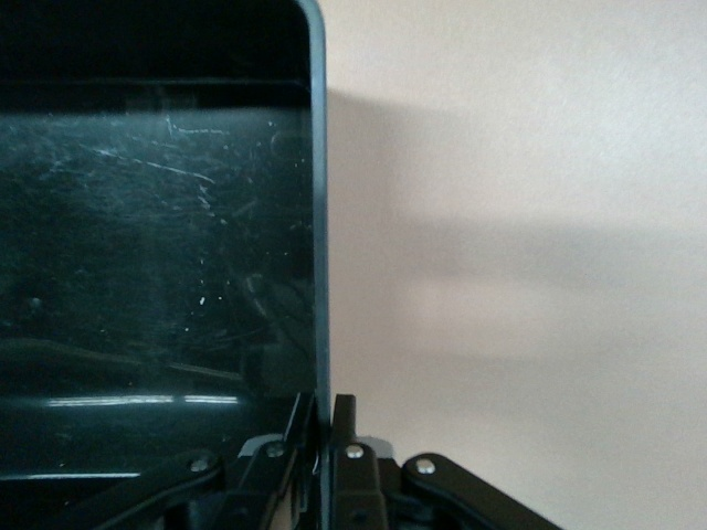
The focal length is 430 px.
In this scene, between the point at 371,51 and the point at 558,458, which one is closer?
the point at 371,51

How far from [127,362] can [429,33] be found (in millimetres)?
227

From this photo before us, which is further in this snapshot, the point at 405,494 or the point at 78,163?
the point at 78,163

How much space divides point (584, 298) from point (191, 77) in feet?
0.742

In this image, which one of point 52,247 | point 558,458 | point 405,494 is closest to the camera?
point 405,494

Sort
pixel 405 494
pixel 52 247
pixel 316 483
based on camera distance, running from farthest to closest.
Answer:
1. pixel 52 247
2. pixel 316 483
3. pixel 405 494

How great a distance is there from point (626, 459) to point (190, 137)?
1.004 feet

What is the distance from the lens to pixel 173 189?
210mm

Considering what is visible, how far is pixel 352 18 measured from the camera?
0.631 ft

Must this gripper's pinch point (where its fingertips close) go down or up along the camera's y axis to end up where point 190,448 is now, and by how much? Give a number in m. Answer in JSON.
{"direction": "down", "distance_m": 0.043}

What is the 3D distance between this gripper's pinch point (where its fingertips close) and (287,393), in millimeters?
76

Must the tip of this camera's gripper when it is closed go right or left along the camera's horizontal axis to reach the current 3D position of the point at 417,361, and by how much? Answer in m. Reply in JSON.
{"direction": "right", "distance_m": 0.044}

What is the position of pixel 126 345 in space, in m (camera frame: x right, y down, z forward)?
(-0.124, 0.042, 0.228)

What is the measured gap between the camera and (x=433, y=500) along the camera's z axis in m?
0.100

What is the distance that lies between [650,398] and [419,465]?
206 mm

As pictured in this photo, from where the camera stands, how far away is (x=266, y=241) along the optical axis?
21.6cm

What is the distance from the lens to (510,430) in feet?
0.818

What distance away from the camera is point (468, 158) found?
20.9cm

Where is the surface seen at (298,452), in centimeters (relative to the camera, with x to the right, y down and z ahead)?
(-1.6, 5.3, 12.1)

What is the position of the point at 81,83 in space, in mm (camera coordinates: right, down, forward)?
(-128, -85, 196)

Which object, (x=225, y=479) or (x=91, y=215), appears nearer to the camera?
(x=225, y=479)

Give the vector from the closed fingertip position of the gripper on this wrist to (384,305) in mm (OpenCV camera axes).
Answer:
(26, -39, 65)

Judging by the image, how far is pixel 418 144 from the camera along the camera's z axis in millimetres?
207

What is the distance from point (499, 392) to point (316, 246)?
0.568 feet

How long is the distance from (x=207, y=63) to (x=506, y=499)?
0.609 feet

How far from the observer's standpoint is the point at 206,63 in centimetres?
17.6

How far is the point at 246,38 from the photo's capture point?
14.7 centimetres
